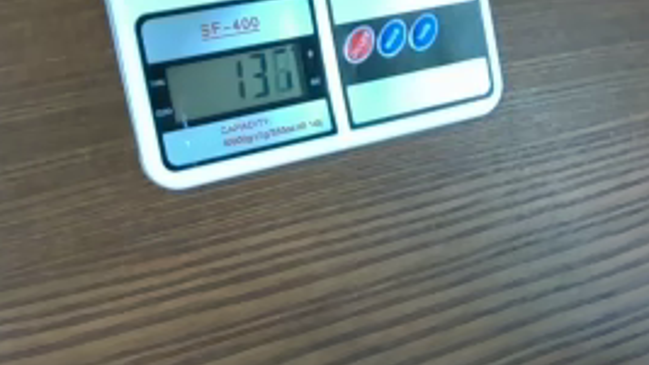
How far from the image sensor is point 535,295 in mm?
345

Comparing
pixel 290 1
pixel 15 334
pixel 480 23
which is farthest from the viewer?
pixel 480 23

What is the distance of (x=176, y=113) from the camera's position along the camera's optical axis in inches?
10.74

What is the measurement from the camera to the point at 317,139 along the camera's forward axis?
296 millimetres

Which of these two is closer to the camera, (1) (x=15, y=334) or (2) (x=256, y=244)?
(1) (x=15, y=334)

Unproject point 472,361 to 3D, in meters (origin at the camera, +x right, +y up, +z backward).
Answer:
(0.060, -0.073, -0.331)

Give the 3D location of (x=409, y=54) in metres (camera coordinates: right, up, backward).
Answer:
(0.033, 0.050, -0.310)

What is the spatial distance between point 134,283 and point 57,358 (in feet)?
0.12

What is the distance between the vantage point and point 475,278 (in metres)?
0.33

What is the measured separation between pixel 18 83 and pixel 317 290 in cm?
13.4

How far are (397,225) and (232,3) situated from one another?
0.11 meters

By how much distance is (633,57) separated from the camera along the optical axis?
37.4 centimetres

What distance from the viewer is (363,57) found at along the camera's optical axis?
0.30 m

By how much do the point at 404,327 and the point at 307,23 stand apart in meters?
0.13

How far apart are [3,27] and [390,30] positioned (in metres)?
0.14

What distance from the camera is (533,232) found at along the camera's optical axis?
0.35m

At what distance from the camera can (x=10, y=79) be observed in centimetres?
26.9

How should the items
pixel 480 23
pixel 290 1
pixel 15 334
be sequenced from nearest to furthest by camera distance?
pixel 15 334, pixel 290 1, pixel 480 23

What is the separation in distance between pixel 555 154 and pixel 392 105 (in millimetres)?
90

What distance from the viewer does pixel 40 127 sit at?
27.1 cm

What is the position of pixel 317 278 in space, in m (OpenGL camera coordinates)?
(-0.003, -0.037, -0.307)
